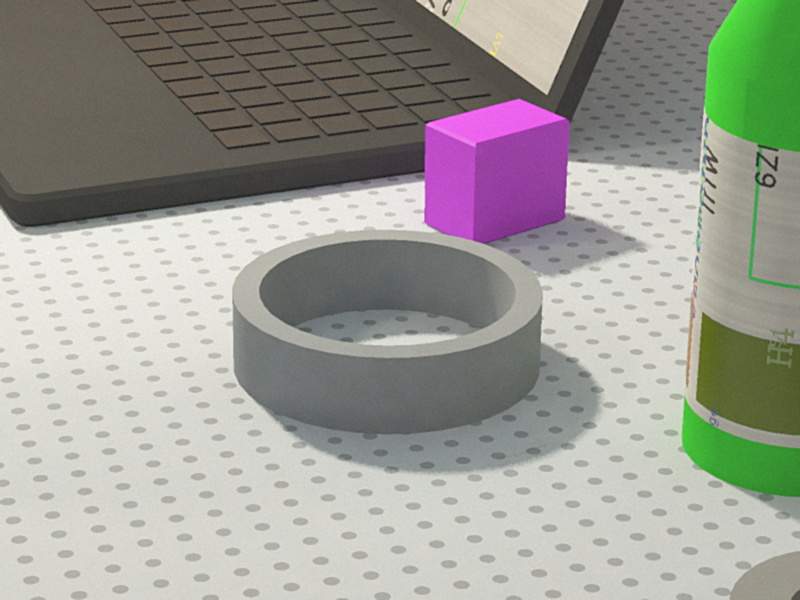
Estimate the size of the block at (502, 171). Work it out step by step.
Real size ~ 4.8 cm
Opposite edges: (425, 170), (566, 172)
Size in pixels = sqrt((566 - 425)**2 + (172 - 170)**2) = 141 px
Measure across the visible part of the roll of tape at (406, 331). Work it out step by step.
Real size ~ 8.9 cm
Opposite edges: (233, 331), (540, 331)
Size in pixels = 540 - 233 = 307 px
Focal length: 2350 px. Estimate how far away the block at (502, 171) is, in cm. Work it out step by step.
Distance = focal length * real size / size in pixels = 2350 * 4.8 / 141 = 80.0 cm
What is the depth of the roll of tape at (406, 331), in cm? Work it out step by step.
Distance = focal length * real size / size in pixels = 2350 * 8.9 / 307 = 68.1 cm
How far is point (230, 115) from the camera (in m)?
0.86
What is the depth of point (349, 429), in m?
0.66
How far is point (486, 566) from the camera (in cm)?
59.8
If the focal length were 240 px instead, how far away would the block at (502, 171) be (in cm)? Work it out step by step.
Distance = focal length * real size / size in pixels = 240 * 4.8 / 141 = 8.2 cm
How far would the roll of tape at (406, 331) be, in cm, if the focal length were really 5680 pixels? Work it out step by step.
Distance = focal length * real size / size in pixels = 5680 * 8.9 / 307 = 164.7 cm
